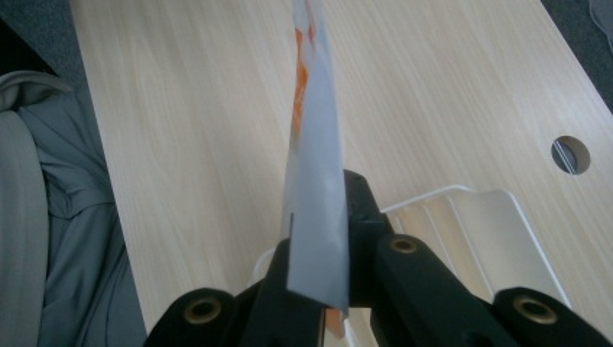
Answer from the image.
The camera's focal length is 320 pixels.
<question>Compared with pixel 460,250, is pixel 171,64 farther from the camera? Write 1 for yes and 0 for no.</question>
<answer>1</answer>
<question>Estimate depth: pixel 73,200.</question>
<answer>0.367 m</answer>
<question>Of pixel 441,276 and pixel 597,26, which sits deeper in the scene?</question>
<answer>Pixel 597,26</answer>
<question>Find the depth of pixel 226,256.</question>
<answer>0.324 m</answer>
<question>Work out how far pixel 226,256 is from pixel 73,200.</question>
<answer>0.204 m</answer>
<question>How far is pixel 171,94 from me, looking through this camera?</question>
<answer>0.363 m</answer>
